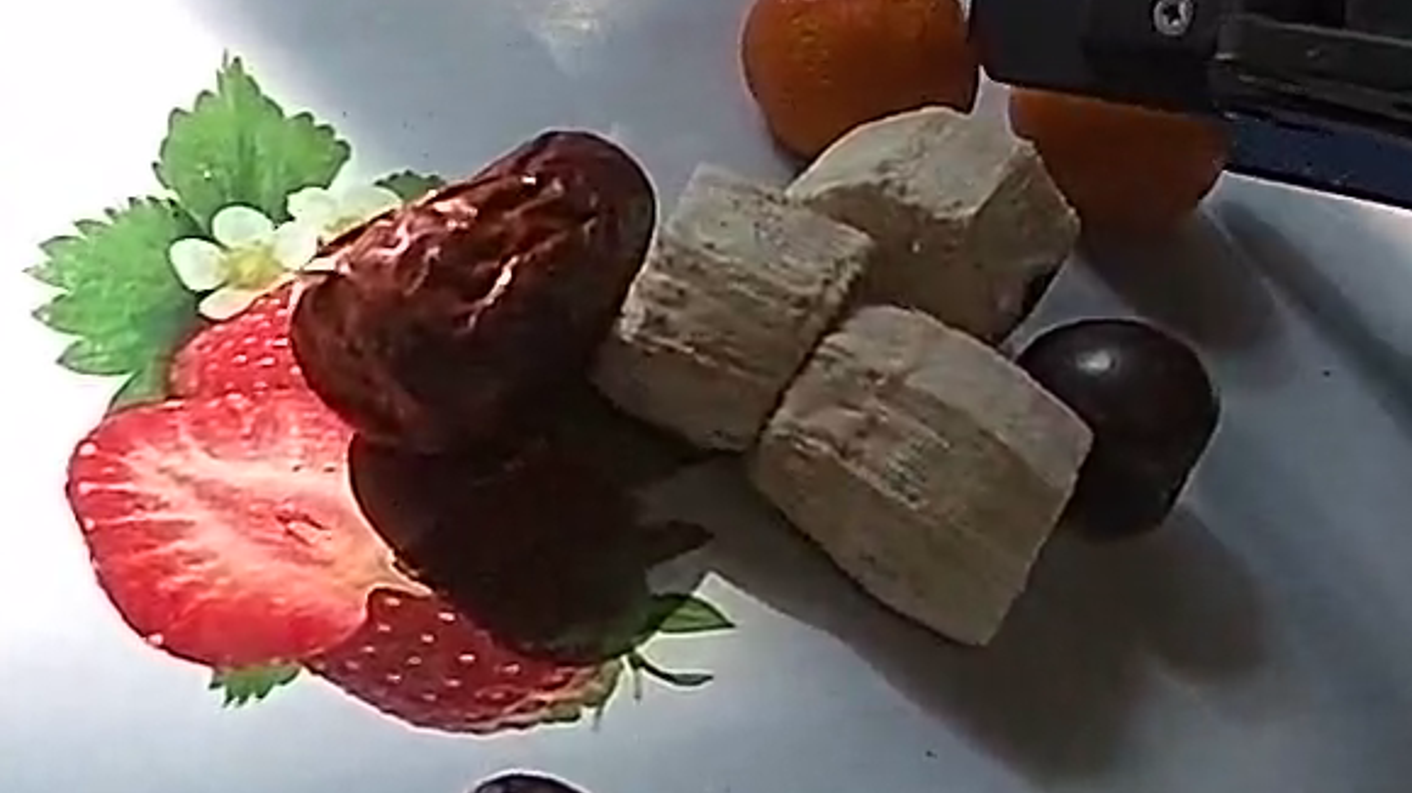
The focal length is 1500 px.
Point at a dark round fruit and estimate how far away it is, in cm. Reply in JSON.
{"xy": [1150, 407], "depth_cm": 15.5}
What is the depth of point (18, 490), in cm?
14.7
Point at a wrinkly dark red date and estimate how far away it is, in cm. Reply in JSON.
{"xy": [461, 310], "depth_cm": 14.2}
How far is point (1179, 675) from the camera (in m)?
0.161
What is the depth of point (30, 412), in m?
0.152
